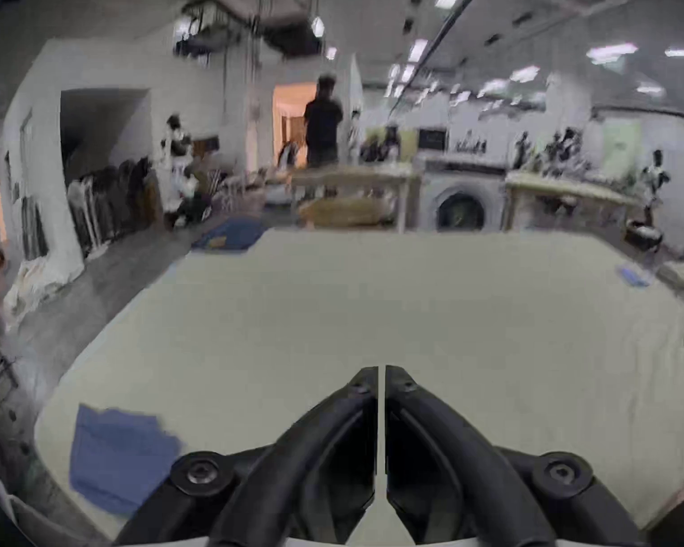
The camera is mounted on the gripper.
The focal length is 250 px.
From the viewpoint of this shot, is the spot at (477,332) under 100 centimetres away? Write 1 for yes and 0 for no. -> 1
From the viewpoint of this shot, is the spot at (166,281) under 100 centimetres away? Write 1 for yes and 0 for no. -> 1
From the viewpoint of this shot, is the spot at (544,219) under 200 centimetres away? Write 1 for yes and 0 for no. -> 0
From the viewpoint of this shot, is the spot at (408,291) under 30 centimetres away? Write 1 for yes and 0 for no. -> 0
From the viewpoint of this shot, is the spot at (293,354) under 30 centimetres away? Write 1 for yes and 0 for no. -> 0
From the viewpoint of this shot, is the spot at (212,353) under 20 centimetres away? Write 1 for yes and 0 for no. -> 0
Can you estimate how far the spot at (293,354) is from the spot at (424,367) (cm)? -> approx. 24.4 centimetres
